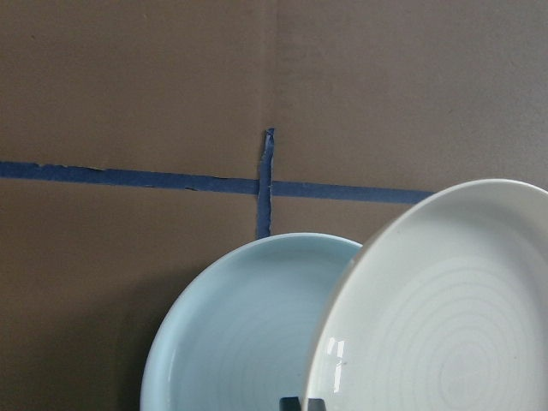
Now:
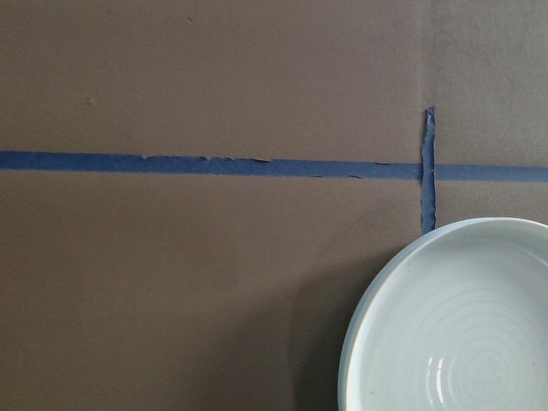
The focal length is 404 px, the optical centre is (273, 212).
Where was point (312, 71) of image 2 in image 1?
[154, 89]
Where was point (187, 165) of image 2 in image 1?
[21, 170]
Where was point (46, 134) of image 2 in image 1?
out of view
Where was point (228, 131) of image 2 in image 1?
[65, 140]
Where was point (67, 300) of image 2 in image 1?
out of view
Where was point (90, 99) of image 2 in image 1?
out of view
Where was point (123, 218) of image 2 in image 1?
out of view
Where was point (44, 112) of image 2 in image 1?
out of view
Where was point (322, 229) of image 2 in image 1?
[154, 237]
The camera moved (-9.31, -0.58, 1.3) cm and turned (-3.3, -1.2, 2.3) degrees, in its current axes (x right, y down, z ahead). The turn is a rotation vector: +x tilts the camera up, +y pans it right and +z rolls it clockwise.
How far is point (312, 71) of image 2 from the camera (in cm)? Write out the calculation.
Match in image 1: (154, 89)
Lens distortion: small
Corrected for the turn = (154, 89) rotated by (3.3, 1.2, -2.3) degrees = (156, 69)
Disparity in x = 156 − 312 = -156 px
Pixels from centre = 156 − 273 = -117 px
Depth = (focal length × move right − pixels from centre × move ahead) ÷ disparity = (404 × (-9.31) − (-117) × 1.3) ÷ (-156) = (-3761.24 − (-152.1)) ÷ (-156) = -3609.14 ÷ (-156) = 23.1 cm
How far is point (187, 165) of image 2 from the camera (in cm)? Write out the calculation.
Match in image 1: (21, 170)
Lens distortion: small
Corrected for the turn = (21, 170) rotated by (3.3, 1.2, -2.3) degrees = (29, 157)
Disparity in x = 29 − 187 = -158 px
Pixels from centre = 29 − 273 = -244 px
Depth = (focal length × move right − pixels from centre × move ahead) ÷ disparity = (404 × (-9.31) − (-244) × 1.3) ÷ (-158) = (-3761.24 − (-317.2)) ÷ (-158) = -3444.04 ÷ (-158) = 21.8 cm
